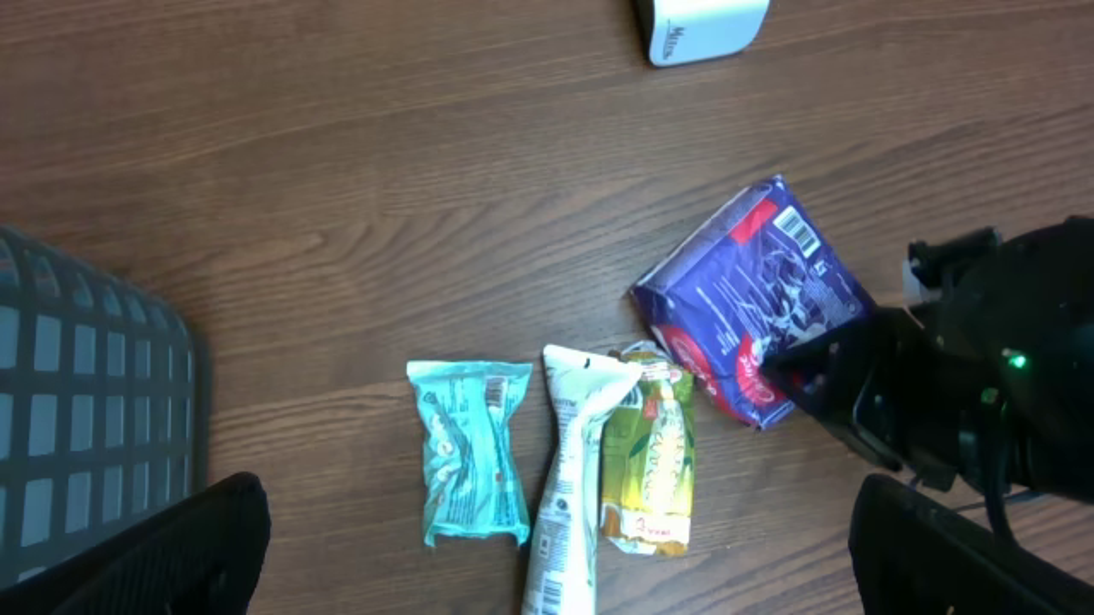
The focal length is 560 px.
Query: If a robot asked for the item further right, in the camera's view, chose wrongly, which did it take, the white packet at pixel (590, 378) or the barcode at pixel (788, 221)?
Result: the white packet
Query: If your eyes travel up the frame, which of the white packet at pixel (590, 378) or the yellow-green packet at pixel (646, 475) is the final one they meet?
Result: the white packet
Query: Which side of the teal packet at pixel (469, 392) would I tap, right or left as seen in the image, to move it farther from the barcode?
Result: right
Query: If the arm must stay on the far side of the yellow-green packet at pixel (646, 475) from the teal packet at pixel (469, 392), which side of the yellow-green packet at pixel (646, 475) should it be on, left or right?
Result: right
